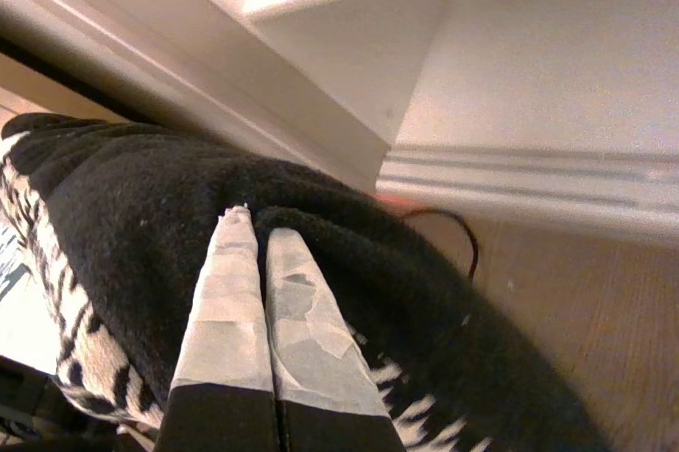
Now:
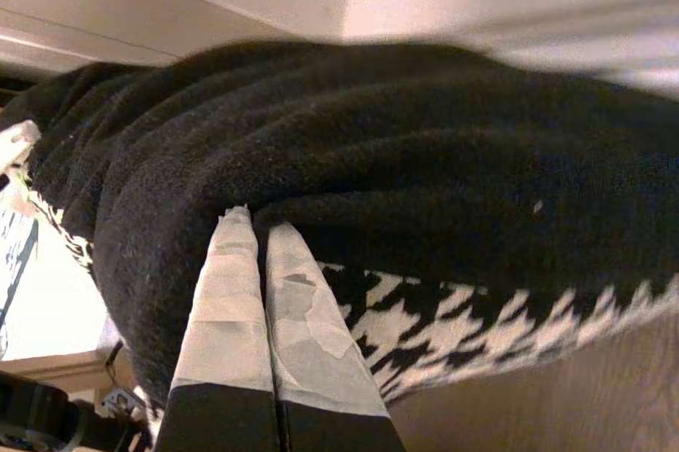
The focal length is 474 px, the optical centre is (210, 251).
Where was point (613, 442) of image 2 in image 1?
out of view
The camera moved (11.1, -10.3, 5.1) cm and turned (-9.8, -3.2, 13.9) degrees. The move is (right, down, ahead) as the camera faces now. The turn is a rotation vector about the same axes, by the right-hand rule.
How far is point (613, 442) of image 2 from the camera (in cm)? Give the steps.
Match in image 1: out of view, so can't triangulate
Depth by eye ≈ 58.5 cm
